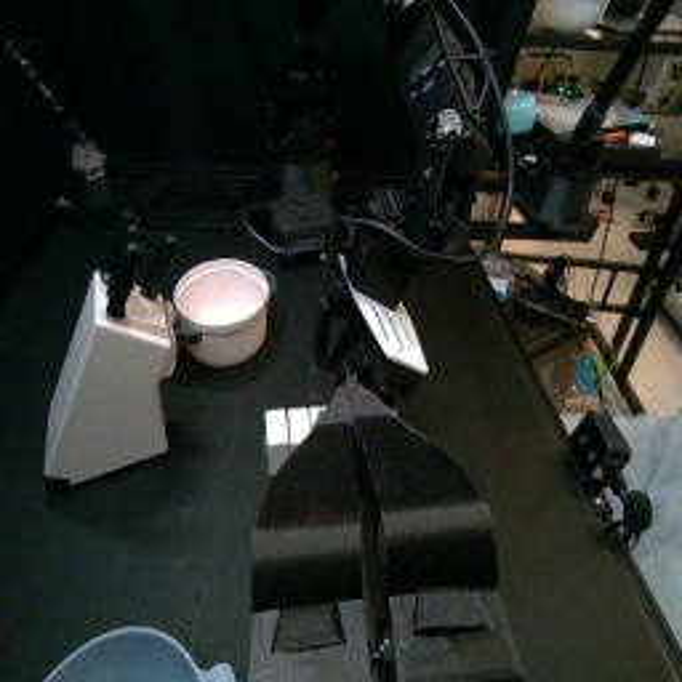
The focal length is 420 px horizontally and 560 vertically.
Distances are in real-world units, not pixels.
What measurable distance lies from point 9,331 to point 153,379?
308mm

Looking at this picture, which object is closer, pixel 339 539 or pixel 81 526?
pixel 339 539

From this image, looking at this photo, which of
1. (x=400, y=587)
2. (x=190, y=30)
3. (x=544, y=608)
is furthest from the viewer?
(x=190, y=30)

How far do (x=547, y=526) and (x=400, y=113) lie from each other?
0.688 m

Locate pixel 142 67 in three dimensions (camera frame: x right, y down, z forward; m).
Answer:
(-0.399, -0.414, 0.825)

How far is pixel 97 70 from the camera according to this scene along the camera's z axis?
2.692ft

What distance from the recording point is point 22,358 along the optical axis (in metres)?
0.531

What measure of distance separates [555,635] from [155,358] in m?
0.412

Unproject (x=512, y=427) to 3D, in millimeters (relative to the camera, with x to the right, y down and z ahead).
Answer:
(210, 77, 514)

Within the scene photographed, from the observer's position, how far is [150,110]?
2.831 feet

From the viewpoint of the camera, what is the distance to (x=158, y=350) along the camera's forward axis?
15.59 inches

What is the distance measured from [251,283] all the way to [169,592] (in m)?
0.310

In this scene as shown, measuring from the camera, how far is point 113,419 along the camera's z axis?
40.8cm

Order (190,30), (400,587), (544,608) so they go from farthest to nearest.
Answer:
(190,30)
(544,608)
(400,587)

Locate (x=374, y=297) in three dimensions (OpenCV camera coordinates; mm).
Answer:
(29, -32, 383)

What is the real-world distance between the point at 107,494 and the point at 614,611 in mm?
498

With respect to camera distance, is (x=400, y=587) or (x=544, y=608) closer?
(x=400, y=587)

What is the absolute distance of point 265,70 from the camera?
2.760 feet

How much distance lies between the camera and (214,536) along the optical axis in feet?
1.328

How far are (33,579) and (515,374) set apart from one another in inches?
22.32

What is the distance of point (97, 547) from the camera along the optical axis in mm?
390

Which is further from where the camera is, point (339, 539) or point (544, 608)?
point (544, 608)

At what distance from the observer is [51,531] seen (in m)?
0.396
